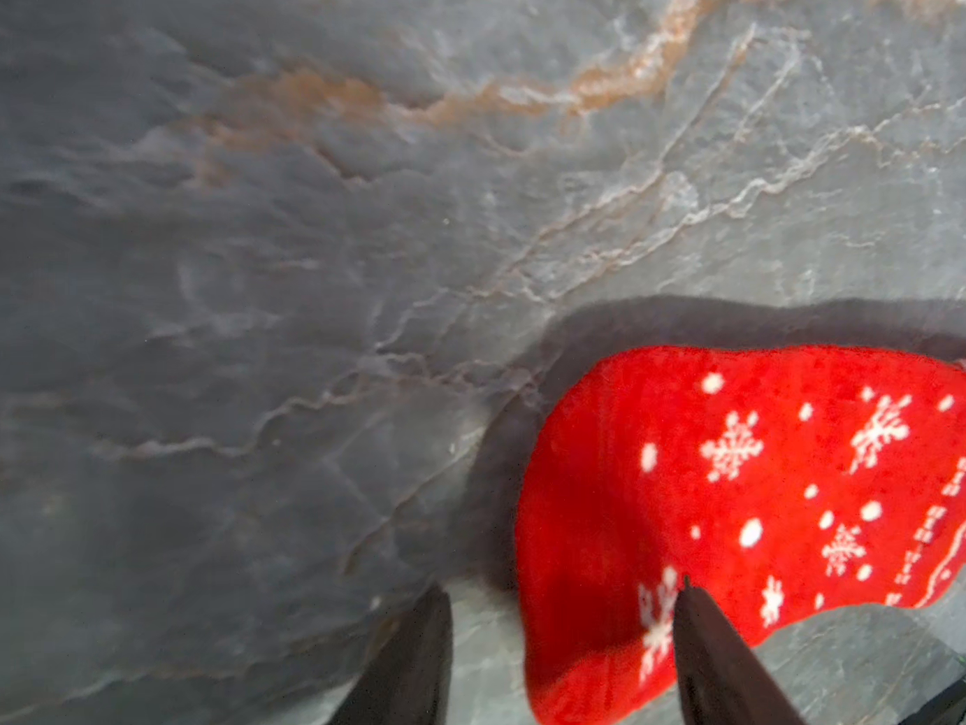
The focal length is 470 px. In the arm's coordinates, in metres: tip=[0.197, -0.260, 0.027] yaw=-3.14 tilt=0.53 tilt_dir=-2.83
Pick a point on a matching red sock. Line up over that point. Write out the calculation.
Matching red sock: pixel (810, 477)
Going straight down, the gripper lands at: (553, 617)
Gap right in the image ~ 0.068 m
Gap up in the image ~ 0.014 m
Image right, in the arm's axes = (cos(yaw), sin(yaw)) = (cos(-3.14), sin(-3.14)) = (-1.000, -0.002)
Image up, in the arm's axes = (-sin(yaw), cos(yaw)) = (0.002, -1.000)
Move = gap right * image right + gap up * image up = 0.068 * (-1.000, -0.002) + 0.014 * (0.002, -1.000) = (-0.068, -0.014) m
Goal = tip + move = (0.197, -0.260) + (-0.068, -0.014) = (0.129, -0.274) m
Distance to move = sqrt((-0.068)**2 + (-0.014)**2) = 0.069 m
Lined up before the move (within 0.02 m)? 0.069 >= 0.02, so no
